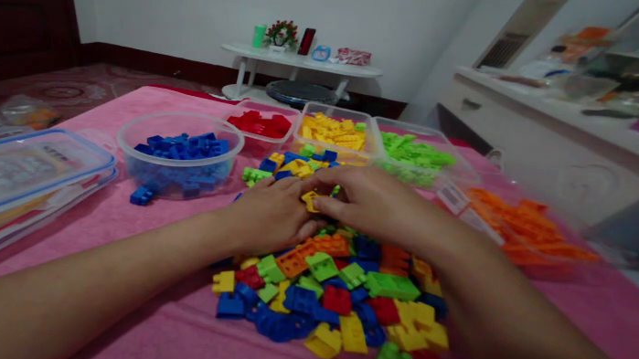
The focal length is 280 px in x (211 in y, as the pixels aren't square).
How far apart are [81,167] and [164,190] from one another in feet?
0.341

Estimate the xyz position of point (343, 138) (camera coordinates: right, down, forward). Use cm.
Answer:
(4.4, -10.6, 56.2)

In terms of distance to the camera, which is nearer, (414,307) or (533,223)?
(414,307)

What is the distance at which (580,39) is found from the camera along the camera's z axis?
3.878 ft

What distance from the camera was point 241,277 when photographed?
0.264 m

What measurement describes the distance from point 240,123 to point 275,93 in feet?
2.492

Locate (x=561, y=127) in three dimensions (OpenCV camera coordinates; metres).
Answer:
(0.512, -0.162, 0.751)

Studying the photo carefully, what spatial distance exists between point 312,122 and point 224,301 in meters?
0.462

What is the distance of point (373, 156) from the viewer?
50.1cm

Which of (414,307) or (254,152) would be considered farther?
(254,152)

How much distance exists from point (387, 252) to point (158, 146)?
319 mm

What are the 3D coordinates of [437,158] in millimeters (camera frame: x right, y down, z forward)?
(202, -57, 572)

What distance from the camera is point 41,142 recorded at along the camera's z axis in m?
0.285

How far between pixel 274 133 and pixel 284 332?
1.122ft

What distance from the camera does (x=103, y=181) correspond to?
296 millimetres

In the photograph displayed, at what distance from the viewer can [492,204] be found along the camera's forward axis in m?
0.435

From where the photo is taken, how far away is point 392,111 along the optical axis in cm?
201.0

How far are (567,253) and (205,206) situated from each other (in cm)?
38.3

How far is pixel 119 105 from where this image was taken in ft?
1.534

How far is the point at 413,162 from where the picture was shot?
546 millimetres
